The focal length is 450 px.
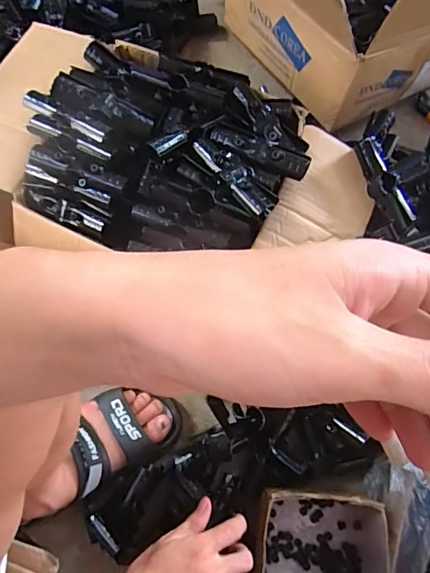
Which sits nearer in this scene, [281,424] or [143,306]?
[143,306]

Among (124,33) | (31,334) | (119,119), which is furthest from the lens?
(124,33)

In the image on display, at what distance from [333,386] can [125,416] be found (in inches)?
20.85

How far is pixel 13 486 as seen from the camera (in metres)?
0.308

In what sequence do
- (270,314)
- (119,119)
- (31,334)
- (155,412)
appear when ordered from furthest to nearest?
(155,412) > (119,119) > (31,334) > (270,314)

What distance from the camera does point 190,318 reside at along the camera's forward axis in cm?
12.8

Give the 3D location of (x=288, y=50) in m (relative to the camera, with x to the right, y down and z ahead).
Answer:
(0.117, -0.374, 0.713)

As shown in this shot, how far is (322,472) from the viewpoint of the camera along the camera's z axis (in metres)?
0.614

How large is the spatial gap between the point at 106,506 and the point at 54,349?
0.487m

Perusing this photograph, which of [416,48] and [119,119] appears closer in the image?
[119,119]

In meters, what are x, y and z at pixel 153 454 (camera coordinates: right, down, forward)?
(-0.080, 0.221, 0.602)

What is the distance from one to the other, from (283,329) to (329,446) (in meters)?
0.568

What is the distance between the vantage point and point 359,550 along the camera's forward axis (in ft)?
1.975

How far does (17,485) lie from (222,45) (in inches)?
32.11

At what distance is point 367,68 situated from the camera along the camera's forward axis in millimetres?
639

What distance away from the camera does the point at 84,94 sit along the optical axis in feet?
1.875

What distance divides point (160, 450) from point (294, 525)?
8.14 inches

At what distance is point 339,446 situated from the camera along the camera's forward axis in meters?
0.630

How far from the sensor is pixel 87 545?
62.1 cm

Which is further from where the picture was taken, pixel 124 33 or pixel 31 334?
pixel 124 33

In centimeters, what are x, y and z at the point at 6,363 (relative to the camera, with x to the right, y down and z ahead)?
(-7.5, 2.8, 16.6)

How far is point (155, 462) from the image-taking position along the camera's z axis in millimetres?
602

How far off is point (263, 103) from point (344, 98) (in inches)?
6.09
